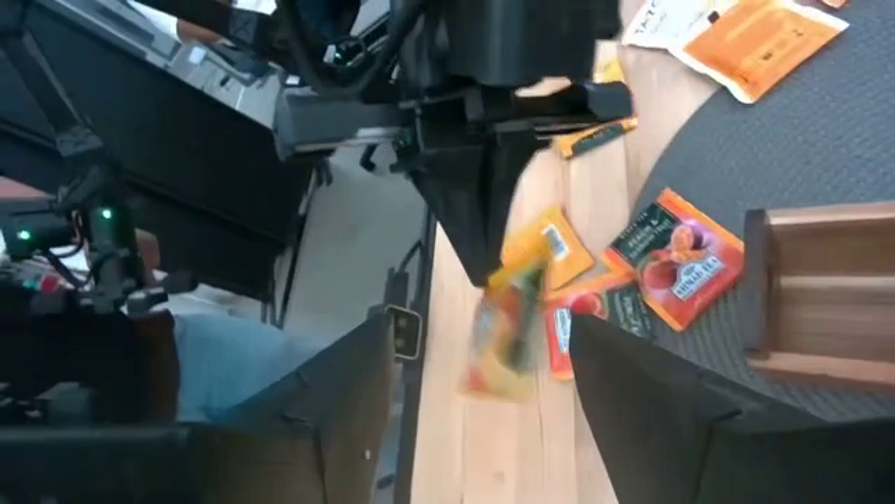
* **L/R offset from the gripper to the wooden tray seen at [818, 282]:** 7.3 inches right
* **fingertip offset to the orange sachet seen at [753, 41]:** 7.7 inches right, then 3.3 inches up, then 9.2 inches forward
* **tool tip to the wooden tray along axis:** 4.7 inches
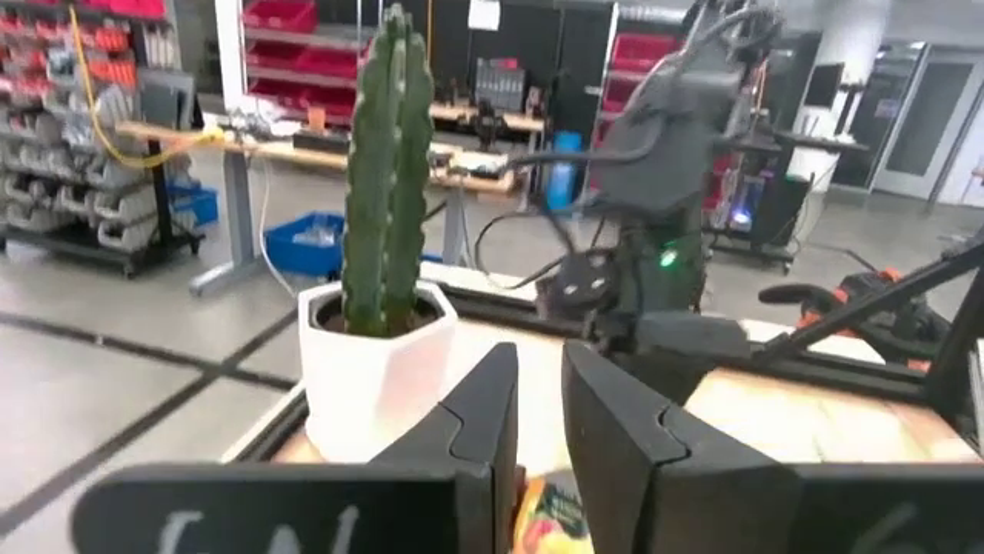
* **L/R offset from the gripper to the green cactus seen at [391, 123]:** 3.3 inches left
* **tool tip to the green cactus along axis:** 10.6 inches
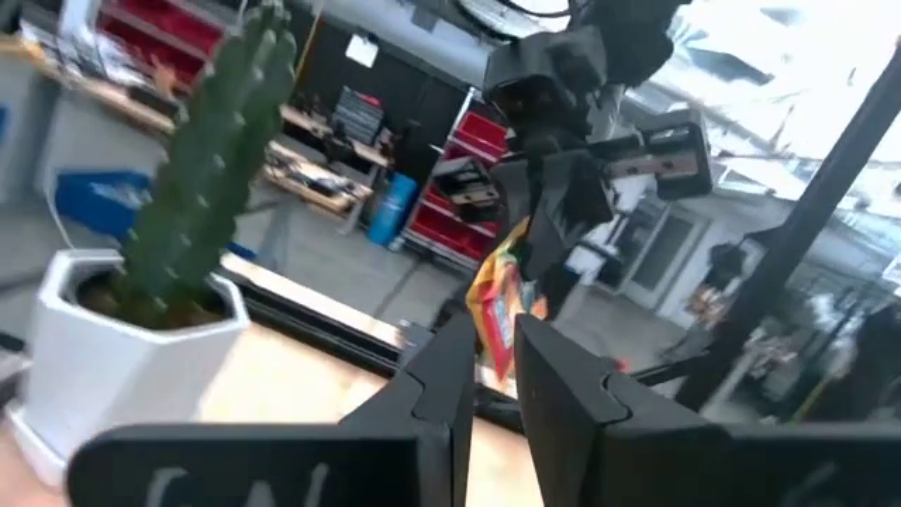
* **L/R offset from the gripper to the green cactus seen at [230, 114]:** 6.3 inches left
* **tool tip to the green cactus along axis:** 8.5 inches
